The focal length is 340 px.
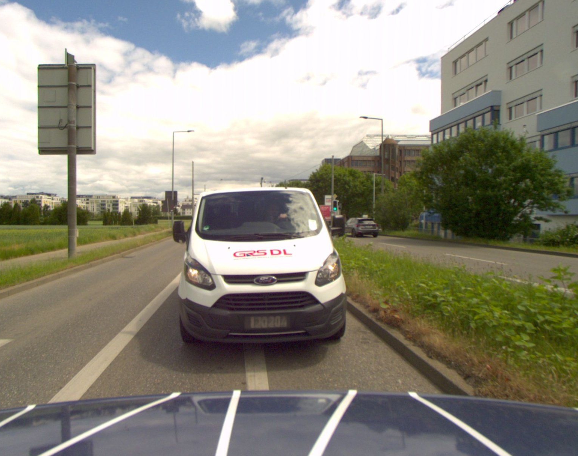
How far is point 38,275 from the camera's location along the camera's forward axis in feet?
27.0

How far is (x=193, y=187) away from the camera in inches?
2213

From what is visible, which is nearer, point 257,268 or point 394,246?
point 257,268

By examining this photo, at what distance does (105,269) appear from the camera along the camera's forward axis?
10.6 meters

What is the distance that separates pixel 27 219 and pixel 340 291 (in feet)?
265

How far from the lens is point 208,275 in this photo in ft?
11.3

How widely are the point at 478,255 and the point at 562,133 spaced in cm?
2242

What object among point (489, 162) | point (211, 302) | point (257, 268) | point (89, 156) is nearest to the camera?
point (211, 302)

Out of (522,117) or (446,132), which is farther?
(446,132)

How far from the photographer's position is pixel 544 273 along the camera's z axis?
10.5 metres

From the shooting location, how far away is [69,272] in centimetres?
903

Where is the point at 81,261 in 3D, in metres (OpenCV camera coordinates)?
(-7.21, 1.15, 10.82)

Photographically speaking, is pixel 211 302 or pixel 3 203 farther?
pixel 3 203

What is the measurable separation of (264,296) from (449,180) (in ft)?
61.8

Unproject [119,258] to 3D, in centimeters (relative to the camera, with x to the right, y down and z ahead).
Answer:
(-680, 123, 1269)

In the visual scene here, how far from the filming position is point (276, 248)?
3891mm

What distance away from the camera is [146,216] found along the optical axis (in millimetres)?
65969

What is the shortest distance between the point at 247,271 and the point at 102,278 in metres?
7.43

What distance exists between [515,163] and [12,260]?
2589 cm

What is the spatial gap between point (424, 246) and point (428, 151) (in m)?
5.53

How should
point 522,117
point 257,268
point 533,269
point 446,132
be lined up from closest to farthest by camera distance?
point 257,268 → point 533,269 → point 522,117 → point 446,132

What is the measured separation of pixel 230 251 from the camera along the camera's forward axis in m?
3.73

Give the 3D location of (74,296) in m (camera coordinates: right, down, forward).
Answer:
(-4.75, 1.51, 6.91)
